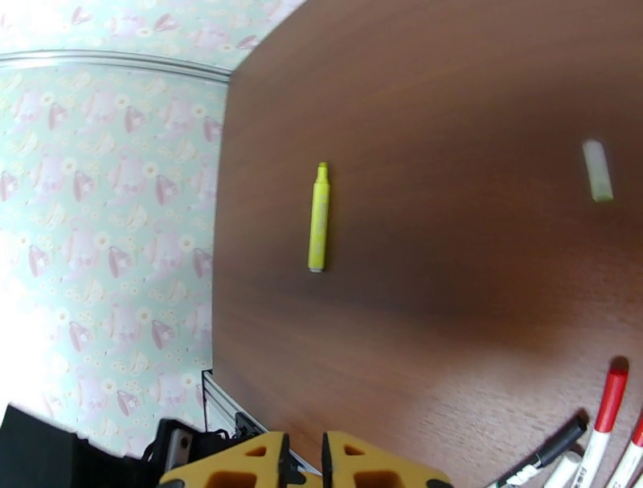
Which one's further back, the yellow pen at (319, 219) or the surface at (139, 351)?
the surface at (139, 351)
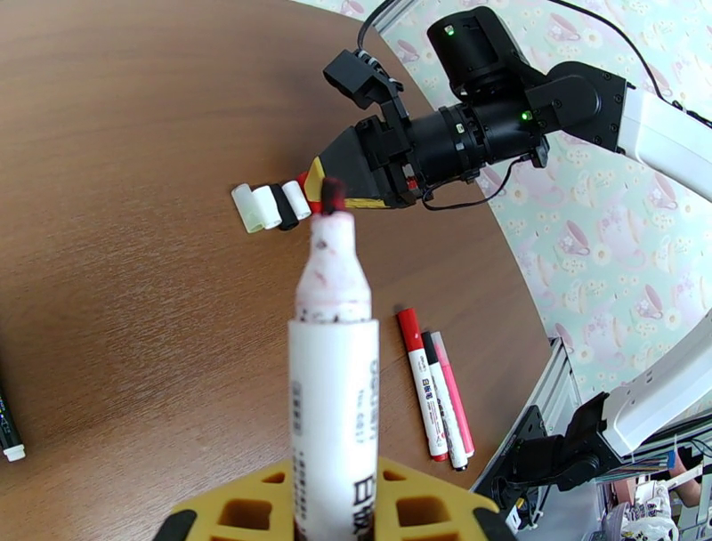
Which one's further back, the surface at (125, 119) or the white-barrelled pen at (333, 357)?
the surface at (125, 119)
